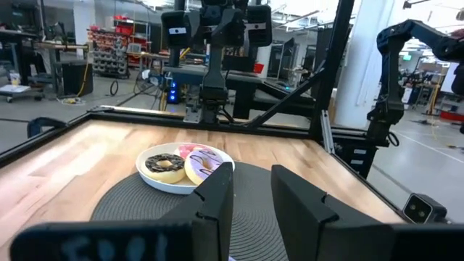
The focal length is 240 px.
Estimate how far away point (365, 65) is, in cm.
335.5
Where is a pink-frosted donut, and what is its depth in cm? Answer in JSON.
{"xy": [184, 152], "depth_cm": 51.2}
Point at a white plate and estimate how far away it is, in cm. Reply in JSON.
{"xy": [183, 188], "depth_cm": 40.1}
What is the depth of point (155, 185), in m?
0.411
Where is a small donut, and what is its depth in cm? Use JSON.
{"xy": [164, 164], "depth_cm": 45.4}
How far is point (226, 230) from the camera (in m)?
0.077
